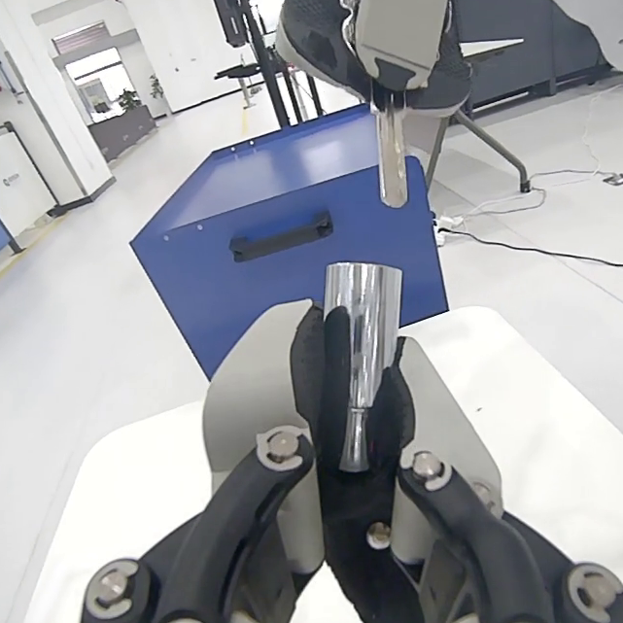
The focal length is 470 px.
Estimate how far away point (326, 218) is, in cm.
61.2
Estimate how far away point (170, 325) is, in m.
2.32
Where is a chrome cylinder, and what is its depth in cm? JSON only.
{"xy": [366, 293], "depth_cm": 11.7}
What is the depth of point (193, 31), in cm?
574.8
